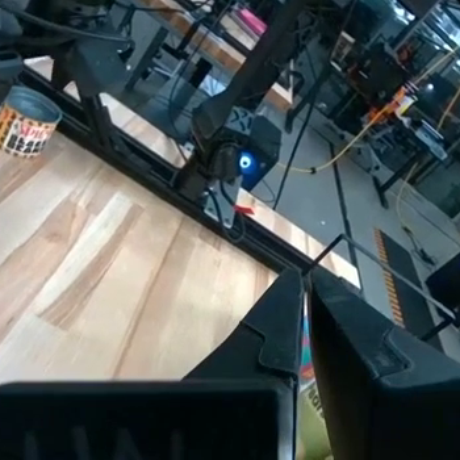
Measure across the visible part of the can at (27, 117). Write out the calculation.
True size: about 8.4 cm
Endpoints: (8, 153), (40, 94)
Size in pixels = sqrt((40 - 8)^2 + (153 - 94)^2) = 67 px
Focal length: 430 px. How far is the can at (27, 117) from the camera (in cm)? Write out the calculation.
Depth = focal length * true size / size in pixels = 430 * 8.4 / 67 = 53.9 cm
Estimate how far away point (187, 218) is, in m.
0.66
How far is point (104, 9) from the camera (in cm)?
42.4
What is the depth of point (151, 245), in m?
0.56
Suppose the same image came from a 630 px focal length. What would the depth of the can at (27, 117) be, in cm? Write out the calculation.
Depth = focal length * true size / size in pixels = 630 * 8.4 / 67 = 79.0 cm
